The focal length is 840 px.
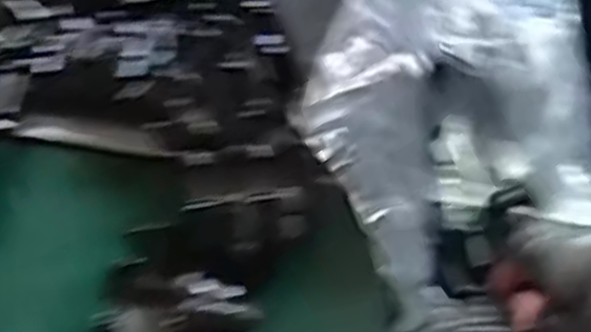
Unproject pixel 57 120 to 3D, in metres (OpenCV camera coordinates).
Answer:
(-0.138, -0.027, 0.518)

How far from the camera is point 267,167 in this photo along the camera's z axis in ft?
1.540

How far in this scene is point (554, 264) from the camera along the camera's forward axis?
1.167ft

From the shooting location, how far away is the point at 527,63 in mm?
384

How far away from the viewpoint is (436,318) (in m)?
0.387

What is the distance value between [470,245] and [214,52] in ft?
0.595

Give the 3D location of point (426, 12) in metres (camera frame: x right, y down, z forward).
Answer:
(0.057, -0.067, 0.360)

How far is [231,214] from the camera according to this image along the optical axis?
16.38 inches

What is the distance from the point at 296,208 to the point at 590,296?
15.8cm

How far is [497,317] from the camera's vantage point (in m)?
0.370

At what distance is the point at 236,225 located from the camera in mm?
414

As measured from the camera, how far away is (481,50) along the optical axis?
1.178 ft

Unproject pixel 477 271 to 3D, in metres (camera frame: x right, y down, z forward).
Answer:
(0.093, 0.054, 0.423)

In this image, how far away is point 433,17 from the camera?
14.14 inches
